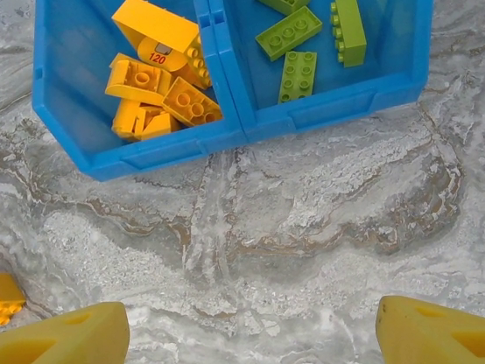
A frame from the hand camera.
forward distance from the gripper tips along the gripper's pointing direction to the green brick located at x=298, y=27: 0.32 m
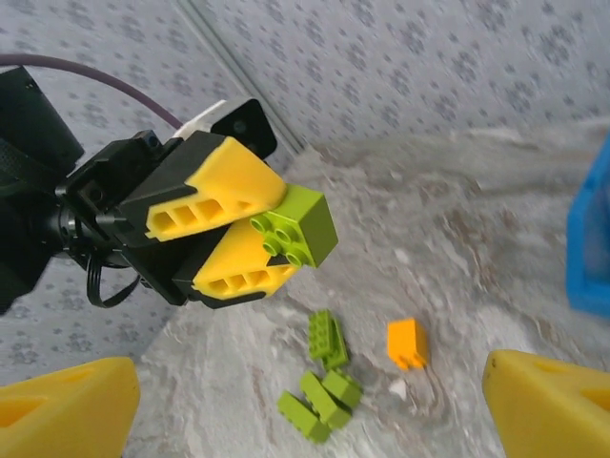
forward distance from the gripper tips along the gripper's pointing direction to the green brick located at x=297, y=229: 0.07 m
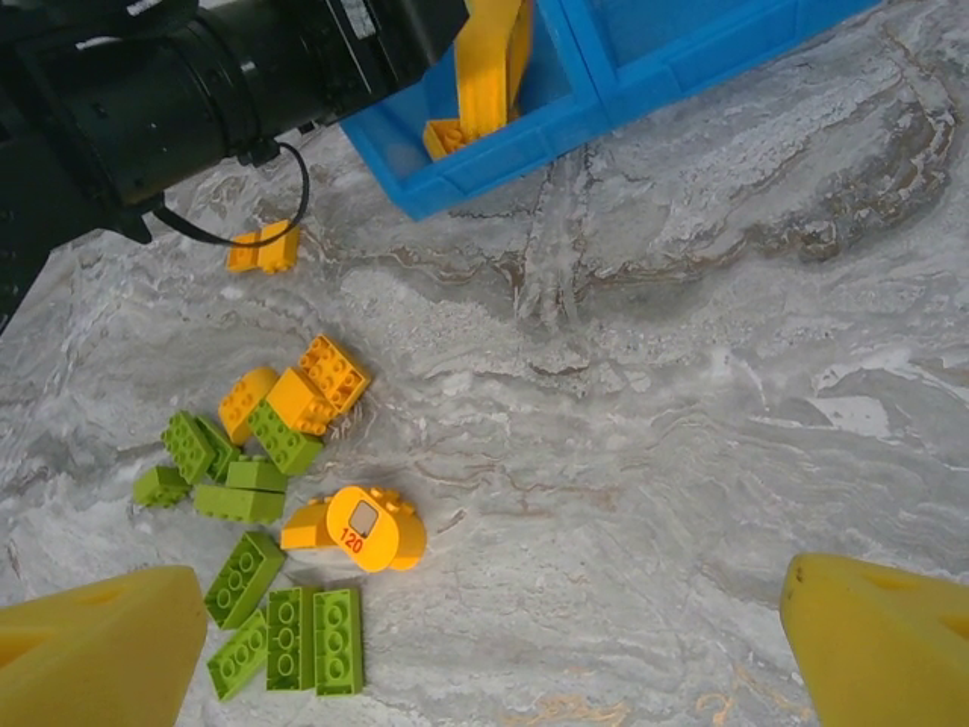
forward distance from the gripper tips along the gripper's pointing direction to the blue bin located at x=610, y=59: 0.32 m
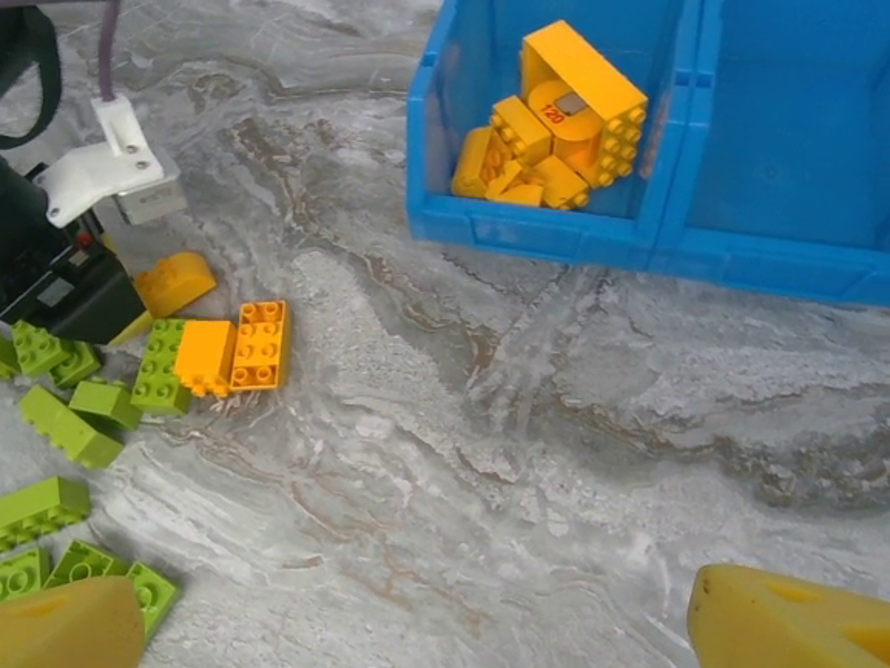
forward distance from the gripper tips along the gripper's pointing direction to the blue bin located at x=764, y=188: 0.36 m
